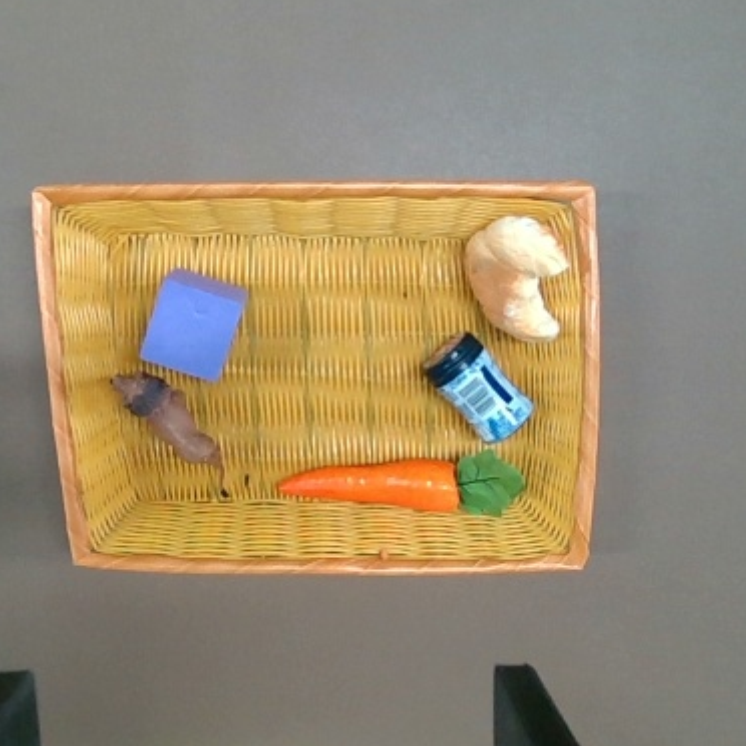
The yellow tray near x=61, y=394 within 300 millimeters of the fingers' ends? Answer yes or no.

no

